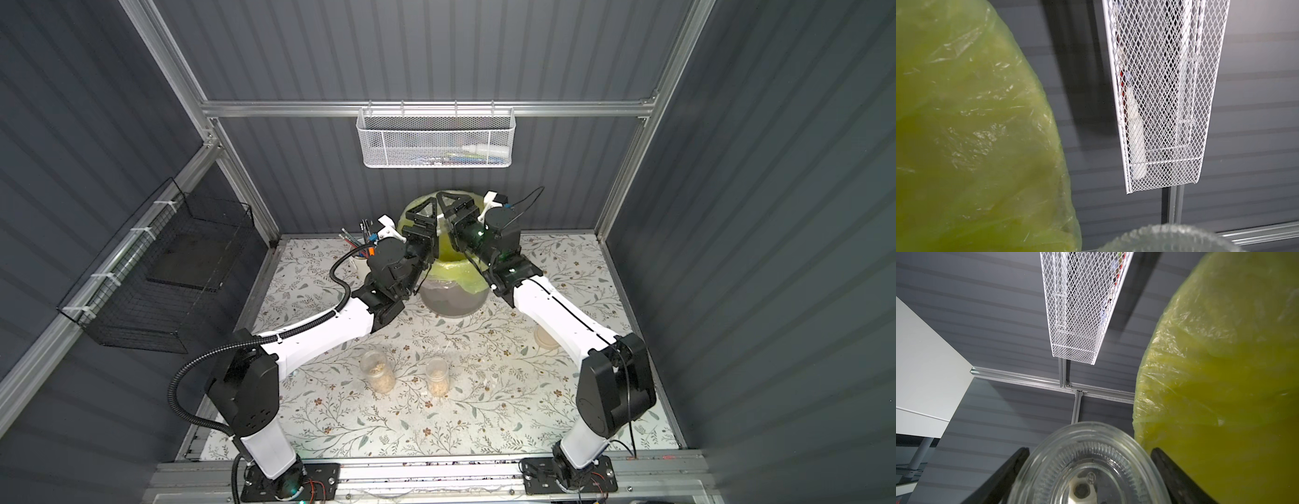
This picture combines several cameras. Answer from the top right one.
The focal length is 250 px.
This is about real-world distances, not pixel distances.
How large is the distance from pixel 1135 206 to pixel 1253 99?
33.9cm

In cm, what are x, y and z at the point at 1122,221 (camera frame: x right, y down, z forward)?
(6.3, 22.3, 61.9)

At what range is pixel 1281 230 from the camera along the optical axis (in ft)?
2.038

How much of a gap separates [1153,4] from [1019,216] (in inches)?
10.41

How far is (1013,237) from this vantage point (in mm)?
254

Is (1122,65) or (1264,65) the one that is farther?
(1264,65)

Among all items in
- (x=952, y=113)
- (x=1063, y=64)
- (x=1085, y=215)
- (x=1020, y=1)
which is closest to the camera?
(x=952, y=113)

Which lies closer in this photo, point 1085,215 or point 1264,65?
point 1264,65

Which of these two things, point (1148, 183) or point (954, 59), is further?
point (1148, 183)

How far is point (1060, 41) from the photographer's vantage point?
379 millimetres

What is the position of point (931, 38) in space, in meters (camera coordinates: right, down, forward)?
(-0.079, -0.039, 0.157)

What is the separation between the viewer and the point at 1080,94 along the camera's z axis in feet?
1.389

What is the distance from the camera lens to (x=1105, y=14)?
22.3 cm

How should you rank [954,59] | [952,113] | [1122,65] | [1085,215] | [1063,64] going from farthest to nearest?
[1085,215] → [1063,64] → [1122,65] → [952,113] → [954,59]

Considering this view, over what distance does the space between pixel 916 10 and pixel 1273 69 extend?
42.9 centimetres

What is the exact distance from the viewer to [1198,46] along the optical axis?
333 millimetres

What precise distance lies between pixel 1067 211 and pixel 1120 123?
10.5 cm

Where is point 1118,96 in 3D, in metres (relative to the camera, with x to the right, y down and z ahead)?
(0.024, -0.026, 0.266)

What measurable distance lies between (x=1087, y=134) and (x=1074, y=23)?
6.76 inches

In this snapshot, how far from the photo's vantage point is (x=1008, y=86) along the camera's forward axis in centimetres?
21.1

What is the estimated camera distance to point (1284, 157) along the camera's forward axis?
0.480m

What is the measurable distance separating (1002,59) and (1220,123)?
1.239ft

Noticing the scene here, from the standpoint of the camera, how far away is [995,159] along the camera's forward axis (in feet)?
0.773
